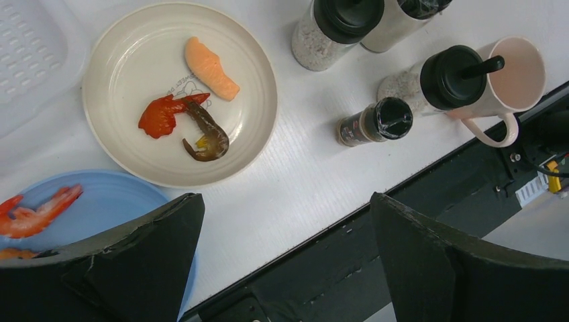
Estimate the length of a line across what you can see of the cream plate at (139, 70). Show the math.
True span ≈ 19.7 cm
Opposite edges: (88, 120), (272, 69)
Span in pixels = sqrt((272 - 88)^2 + (120 - 69)^2) = 191 px
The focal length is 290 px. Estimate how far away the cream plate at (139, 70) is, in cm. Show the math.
Depth = focal length * true span / span in pixels = 290 * 19.7 / 191 = 29.9 cm
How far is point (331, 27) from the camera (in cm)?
26.6
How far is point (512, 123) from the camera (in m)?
0.340
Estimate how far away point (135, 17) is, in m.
0.301
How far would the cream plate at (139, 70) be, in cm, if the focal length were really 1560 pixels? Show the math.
Depth = focal length * true span / span in pixels = 1560 * 19.7 / 191 = 160.9 cm
